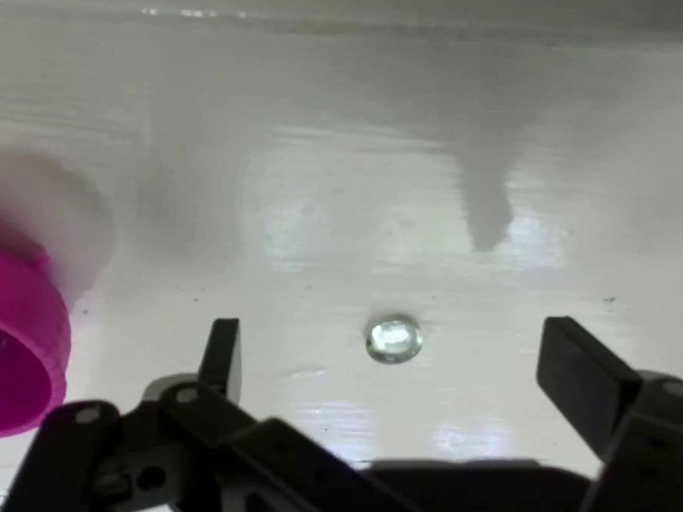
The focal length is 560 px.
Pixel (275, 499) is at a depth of 3 inches.
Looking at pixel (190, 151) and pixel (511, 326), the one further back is pixel (511, 326).
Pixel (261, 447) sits 4 inches from the camera.
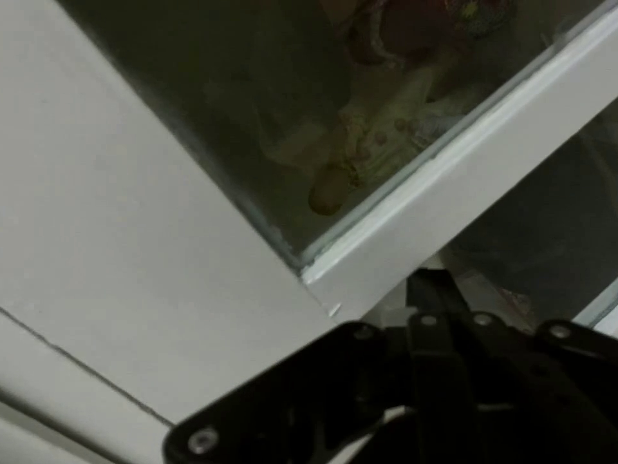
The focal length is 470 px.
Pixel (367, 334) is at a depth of 5 inches.
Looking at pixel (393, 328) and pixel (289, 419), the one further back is pixel (393, 328).
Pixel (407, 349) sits 5 inches from the camera.
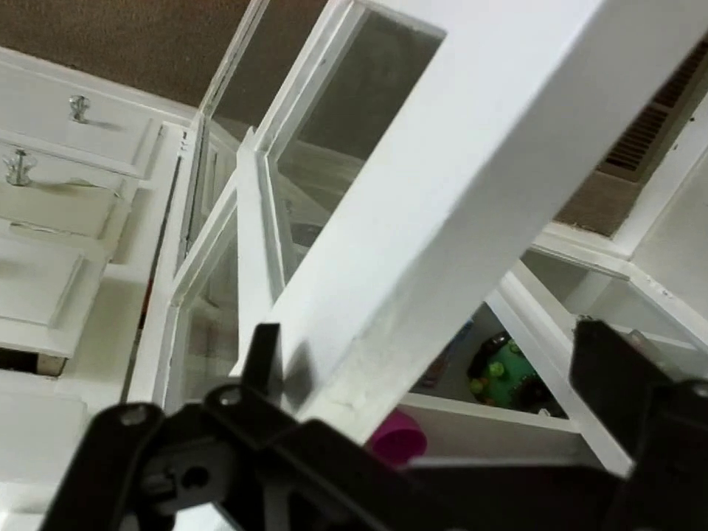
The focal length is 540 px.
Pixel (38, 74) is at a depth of 34 inches.
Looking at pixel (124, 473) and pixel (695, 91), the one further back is pixel (695, 91).
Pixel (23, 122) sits 27 inches from the camera.
